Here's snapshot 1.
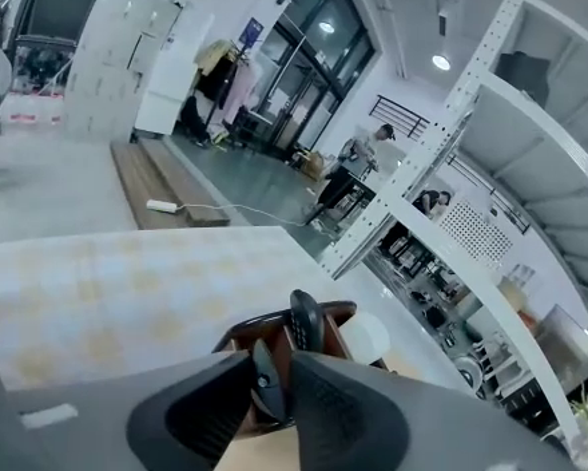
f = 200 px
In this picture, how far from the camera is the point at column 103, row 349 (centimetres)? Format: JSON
{"estimate_cm": 13}

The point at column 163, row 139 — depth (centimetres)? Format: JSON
{"estimate_cm": 235}

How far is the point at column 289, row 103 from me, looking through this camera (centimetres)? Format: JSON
{"estimate_cm": 421}

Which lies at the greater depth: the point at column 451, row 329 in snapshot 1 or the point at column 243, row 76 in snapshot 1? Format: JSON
{"estimate": "point at column 243, row 76 in snapshot 1"}

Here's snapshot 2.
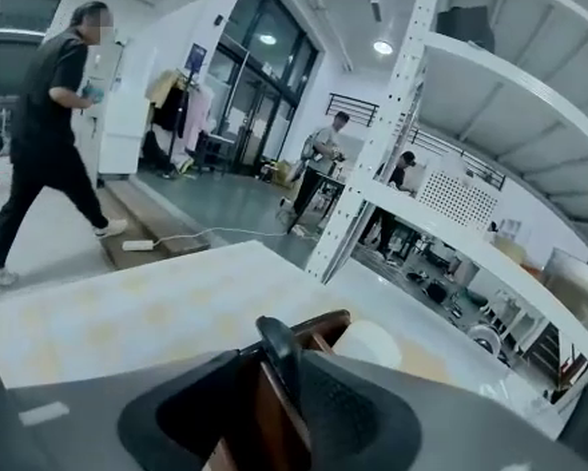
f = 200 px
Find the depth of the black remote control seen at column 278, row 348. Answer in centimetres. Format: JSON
{"estimate_cm": 12}

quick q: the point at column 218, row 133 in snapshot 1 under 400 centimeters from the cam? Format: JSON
{"estimate": true}

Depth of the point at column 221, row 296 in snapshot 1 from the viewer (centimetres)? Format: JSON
{"estimate_cm": 29}

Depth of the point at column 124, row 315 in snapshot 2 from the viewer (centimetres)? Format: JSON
{"estimate_cm": 20}

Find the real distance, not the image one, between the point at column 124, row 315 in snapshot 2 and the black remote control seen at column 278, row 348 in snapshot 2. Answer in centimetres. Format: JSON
{"estimate_cm": 22}

